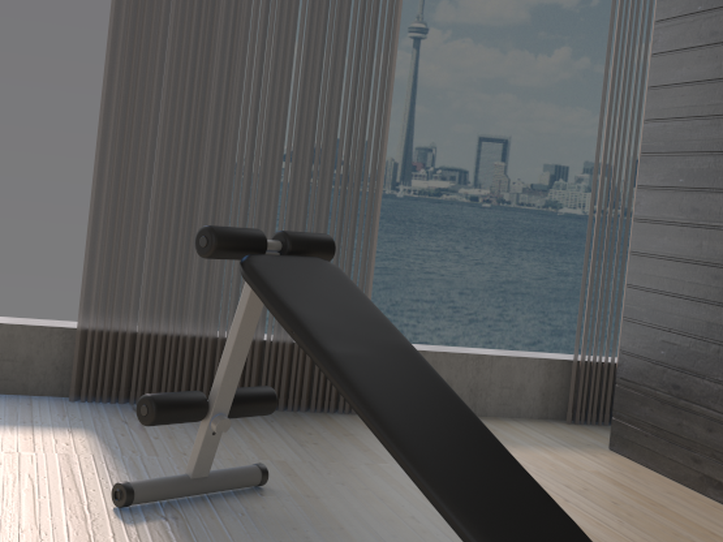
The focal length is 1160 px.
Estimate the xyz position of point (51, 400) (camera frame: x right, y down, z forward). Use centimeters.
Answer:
(-113, 47, 429)

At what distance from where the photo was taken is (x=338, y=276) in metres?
3.00

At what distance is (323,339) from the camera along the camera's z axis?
269 centimetres

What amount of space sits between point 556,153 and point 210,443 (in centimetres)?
3090

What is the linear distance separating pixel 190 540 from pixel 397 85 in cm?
3202

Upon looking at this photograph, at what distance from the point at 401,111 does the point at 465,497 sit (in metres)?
32.2

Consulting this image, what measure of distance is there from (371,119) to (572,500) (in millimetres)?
1727

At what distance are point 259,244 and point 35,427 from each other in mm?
1327

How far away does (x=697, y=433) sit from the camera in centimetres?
388

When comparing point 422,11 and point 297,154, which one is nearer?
point 297,154

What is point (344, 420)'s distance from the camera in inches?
177

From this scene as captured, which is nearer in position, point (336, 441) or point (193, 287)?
point (336, 441)

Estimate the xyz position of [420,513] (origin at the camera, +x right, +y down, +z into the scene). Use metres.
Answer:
(0.16, 0.67, 3.25)

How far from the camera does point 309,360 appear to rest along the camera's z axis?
454 centimetres

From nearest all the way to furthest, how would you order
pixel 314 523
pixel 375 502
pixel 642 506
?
pixel 314 523, pixel 375 502, pixel 642 506

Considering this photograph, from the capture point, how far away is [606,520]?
3380 mm

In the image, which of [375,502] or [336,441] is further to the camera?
[336,441]

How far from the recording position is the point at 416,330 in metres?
34.4

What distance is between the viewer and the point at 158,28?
168 inches

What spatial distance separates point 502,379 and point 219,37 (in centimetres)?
183

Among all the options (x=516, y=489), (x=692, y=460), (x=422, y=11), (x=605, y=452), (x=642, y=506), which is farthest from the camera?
(x=422, y=11)

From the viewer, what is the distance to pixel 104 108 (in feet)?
13.9

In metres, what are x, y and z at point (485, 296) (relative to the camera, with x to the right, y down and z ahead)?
(3.63, 0.74, 33.83)
